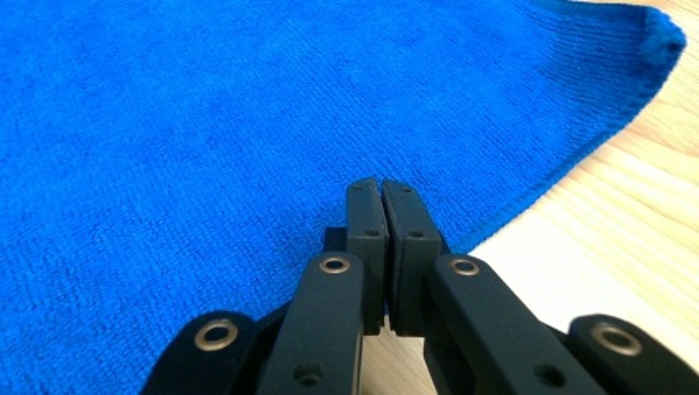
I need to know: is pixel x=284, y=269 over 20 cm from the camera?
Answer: no
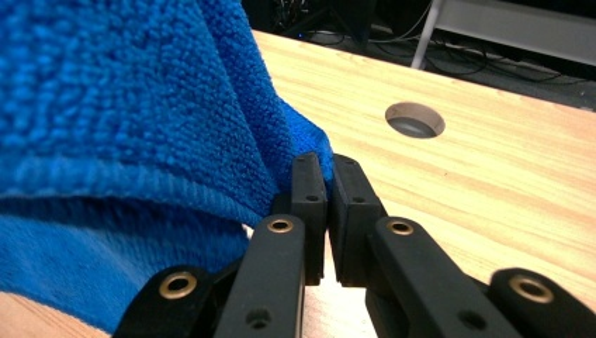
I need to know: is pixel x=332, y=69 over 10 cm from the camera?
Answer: yes
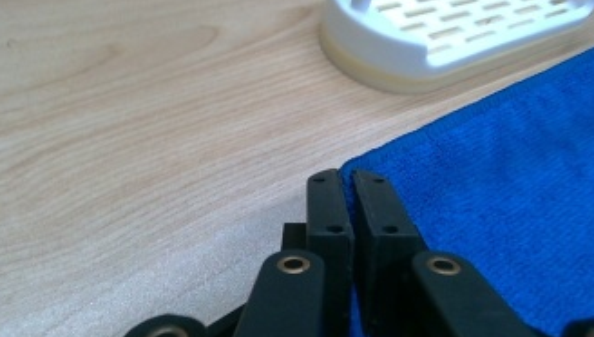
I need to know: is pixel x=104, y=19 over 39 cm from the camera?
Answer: no
